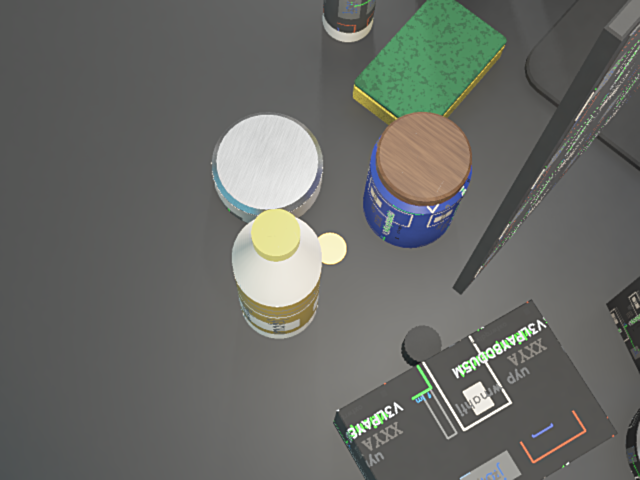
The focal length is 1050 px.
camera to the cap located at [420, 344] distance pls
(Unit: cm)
77.3 centimeters

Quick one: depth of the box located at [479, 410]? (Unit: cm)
71.7 centimeters

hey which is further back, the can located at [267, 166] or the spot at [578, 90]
The can located at [267, 166]

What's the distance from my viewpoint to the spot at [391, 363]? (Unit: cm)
79.4 centimeters

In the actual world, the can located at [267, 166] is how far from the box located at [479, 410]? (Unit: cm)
24.2 centimeters

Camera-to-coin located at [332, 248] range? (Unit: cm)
81.7 centimeters

